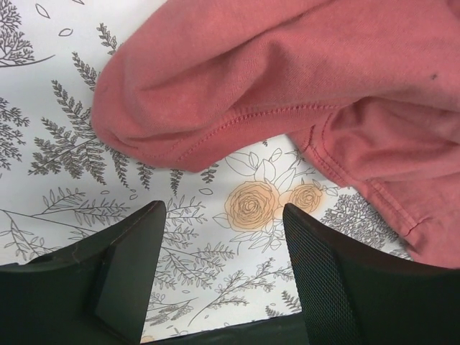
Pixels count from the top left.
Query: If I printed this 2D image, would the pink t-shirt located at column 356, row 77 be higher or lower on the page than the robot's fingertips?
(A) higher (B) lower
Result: A
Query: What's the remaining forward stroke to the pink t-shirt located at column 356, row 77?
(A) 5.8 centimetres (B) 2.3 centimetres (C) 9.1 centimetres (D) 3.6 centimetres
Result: B
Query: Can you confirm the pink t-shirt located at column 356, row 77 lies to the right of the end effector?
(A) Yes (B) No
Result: A
